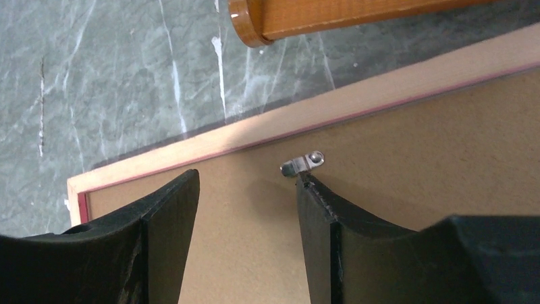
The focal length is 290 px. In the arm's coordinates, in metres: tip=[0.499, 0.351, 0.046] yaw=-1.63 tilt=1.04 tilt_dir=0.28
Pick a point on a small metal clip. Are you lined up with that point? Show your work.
Small metal clip: at (300, 165)
Going straight down, the gripper lands at: (267, 176)
Gap right in the picture: about 0.020 m
Gap up in the picture: about 0.006 m
Picture right, in the arm's axes = (cos(yaw), sin(yaw)) = (cos(-1.63), sin(-1.63)) = (-0.059, -0.998)
Picture up, in the arm's axes = (-sin(yaw), cos(yaw)) = (0.998, -0.059)
Move = gap right * picture right + gap up * picture up = 0.020 * (-0.059, -0.998) + 0.006 * (0.998, -0.059) = (0.005, -0.020) m
Target = tip + move = (0.499, 0.351) + (0.005, -0.020) = (0.504, 0.331) m
Distance to move = sqrt(0.005^2 + (-0.020)^2) = 0.021 m
Lined up (within 0.02 m)? 0.021 >= 0.02, so no
